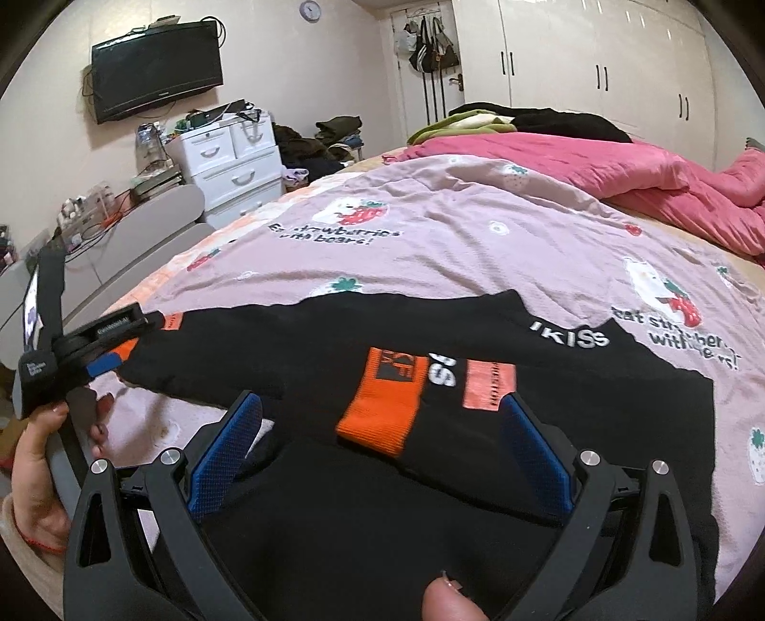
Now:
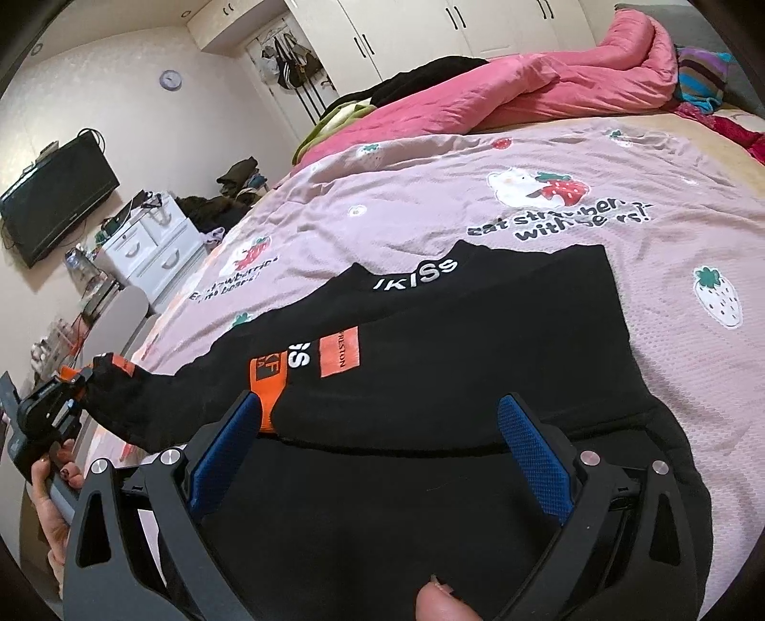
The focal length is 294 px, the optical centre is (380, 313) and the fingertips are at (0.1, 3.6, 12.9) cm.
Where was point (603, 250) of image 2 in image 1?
[712, 385]
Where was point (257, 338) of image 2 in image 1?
[371, 319]
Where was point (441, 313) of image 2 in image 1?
[595, 387]
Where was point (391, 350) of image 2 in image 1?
[539, 405]
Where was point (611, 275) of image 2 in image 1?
[713, 411]
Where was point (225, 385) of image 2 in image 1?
[312, 360]
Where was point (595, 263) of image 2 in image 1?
[705, 394]
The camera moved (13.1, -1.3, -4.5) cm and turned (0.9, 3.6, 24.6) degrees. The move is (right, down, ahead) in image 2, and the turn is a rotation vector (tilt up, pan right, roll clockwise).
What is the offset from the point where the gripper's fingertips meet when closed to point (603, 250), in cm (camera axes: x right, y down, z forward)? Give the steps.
Match in image 1: (712, 385)
Lens distortion: too large to triangulate
Estimated depth ≈ 21.0 cm
Right of the camera ≈ 20.7 cm
Down from the camera ≈ -5.9 cm
Offset = (right, down, depth) − fingertips = (20.7, -5.9, 21.0) − (0.1, 3.6, 12.9) = (20.6, -9.5, 8.1) cm
If I closed now, would that point be between the fingertips? no
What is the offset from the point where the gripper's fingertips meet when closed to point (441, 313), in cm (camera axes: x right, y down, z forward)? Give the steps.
Match in image 1: (595, 387)
Lens distortion: too large to triangulate
Estimated depth ≈ 25.4 cm
Right of the camera = (x − centre x) × depth ÷ focal length = (441 − 380) × 25.4 ÷ 294 = 5.3 cm
Down from the camera = (y − centre y) × depth ÷ focal length = (313 − 313) × 25.4 ÷ 294 = 0.0 cm
Offset = (right, down, depth) − fingertips = (5.3, 0.0, 25.4) − (0.1, 3.6, 12.9) = (5.2, -3.6, 12.5) cm
If I closed now, would that point be between the fingertips? no
